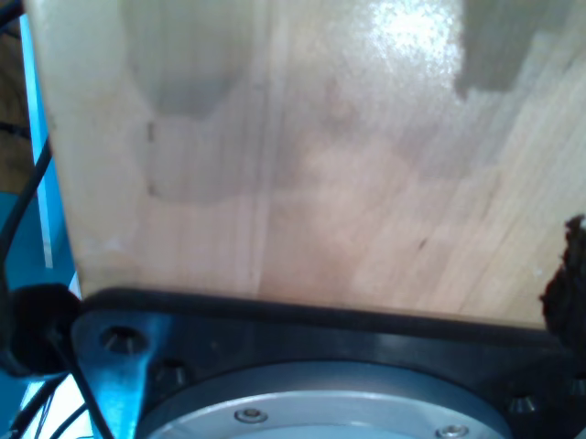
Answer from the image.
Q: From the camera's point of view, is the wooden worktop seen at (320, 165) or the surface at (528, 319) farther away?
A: The surface at (528, 319).
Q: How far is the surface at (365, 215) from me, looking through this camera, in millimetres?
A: 119 mm.
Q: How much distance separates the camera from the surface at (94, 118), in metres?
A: 0.103 m.
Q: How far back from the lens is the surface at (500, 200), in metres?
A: 0.115 m.
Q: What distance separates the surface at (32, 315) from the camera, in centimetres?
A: 14.5 cm.
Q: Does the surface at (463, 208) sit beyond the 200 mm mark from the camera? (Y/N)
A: N.
